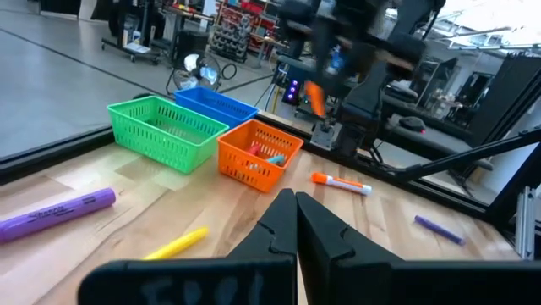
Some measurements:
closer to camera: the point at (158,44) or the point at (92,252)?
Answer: the point at (92,252)
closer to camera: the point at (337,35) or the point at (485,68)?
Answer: the point at (337,35)
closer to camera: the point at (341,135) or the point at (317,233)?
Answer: the point at (317,233)
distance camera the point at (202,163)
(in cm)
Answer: ~44.1 cm
